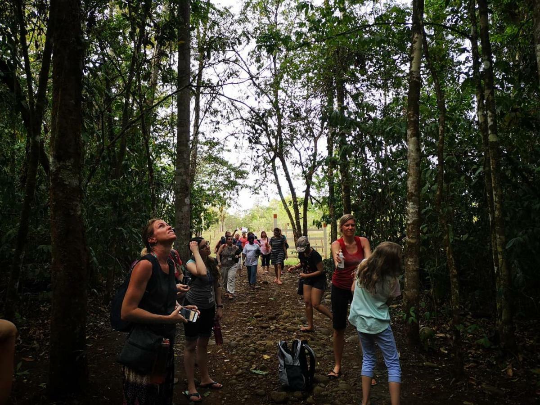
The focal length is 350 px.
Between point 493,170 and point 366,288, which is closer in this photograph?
point 366,288

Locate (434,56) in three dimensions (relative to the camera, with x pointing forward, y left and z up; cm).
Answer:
(656, -309, 275)

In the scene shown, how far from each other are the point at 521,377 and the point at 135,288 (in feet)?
15.0

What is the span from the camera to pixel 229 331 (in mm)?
6820

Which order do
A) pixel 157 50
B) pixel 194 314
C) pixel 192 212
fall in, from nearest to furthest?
pixel 194 314, pixel 157 50, pixel 192 212

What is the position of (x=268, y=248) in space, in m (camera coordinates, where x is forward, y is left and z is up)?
(14.77, 0.07, -1.93)

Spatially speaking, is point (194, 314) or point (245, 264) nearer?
point (194, 314)

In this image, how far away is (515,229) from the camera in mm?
5207

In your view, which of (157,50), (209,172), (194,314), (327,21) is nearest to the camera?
(194,314)

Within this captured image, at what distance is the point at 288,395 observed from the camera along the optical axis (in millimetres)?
3959

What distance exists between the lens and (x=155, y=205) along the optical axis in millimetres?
6777

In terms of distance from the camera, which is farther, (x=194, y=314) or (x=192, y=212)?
(x=192, y=212)

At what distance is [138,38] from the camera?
5.78 m

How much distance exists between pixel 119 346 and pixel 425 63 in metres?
7.14

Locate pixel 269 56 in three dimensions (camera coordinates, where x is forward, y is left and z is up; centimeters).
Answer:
(858, 2, 360)

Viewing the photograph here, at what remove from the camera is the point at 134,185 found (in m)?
8.00

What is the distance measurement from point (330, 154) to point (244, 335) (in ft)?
19.4

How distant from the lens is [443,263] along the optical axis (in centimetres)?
644

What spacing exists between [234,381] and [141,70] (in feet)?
17.9

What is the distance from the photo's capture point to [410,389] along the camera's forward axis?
4.18 metres

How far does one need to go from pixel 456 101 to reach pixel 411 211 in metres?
5.56

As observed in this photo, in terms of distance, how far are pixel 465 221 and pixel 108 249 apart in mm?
7511

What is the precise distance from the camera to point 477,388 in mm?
4074
